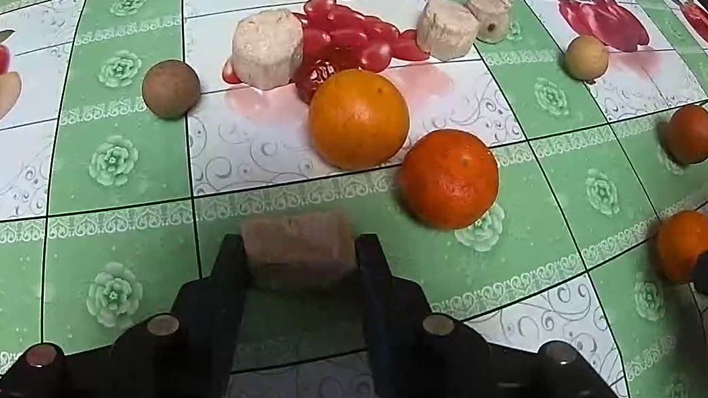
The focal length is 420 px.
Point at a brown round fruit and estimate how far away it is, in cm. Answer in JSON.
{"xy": [171, 83], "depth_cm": 14.6}
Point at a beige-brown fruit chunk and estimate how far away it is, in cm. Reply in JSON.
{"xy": [294, 252], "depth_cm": 10.8}
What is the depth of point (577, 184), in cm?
14.5
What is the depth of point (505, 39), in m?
0.191
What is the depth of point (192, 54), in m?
0.178
